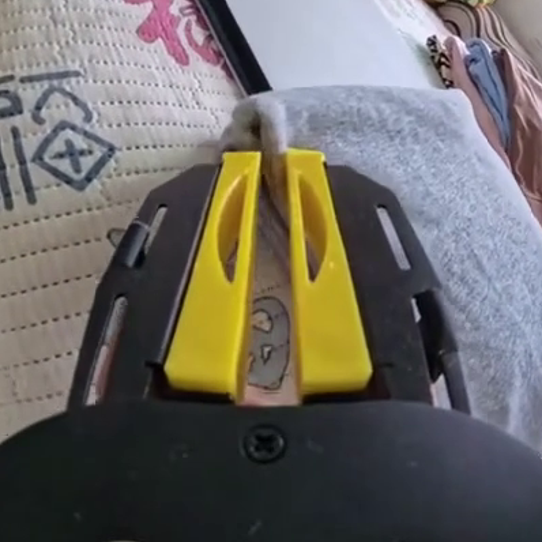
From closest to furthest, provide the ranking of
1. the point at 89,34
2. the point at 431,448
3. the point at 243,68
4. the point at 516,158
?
1. the point at 431,448
2. the point at 89,34
3. the point at 243,68
4. the point at 516,158

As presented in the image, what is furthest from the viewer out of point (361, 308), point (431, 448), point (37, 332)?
point (37, 332)

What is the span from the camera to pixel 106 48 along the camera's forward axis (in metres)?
0.181

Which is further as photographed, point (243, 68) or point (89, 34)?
point (243, 68)

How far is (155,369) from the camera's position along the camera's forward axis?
7.2cm

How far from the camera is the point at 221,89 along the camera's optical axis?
0.232 meters

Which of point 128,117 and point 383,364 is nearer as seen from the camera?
point 383,364

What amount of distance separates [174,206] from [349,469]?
0.072 m

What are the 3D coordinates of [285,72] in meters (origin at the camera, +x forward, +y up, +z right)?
(0.253, 0.143, 0.011)

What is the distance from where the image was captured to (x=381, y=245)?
89mm

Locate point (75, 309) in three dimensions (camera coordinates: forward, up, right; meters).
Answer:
(0.146, -0.019, -0.077)

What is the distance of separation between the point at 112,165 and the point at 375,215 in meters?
0.130

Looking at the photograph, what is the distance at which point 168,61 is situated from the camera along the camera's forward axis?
20.8 cm

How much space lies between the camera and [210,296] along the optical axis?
81 mm

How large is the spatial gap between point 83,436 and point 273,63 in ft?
0.863

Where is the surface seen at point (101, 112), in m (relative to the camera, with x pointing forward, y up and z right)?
(0.171, 0.076, -0.088)

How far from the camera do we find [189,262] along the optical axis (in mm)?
87

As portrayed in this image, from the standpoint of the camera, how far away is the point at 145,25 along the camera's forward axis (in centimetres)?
20.3

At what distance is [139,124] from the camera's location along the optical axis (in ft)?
0.598

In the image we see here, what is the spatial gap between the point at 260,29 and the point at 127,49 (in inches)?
4.69

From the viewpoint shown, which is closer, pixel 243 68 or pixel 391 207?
pixel 391 207

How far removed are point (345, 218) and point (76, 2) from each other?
216 millimetres

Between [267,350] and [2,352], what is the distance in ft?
0.377
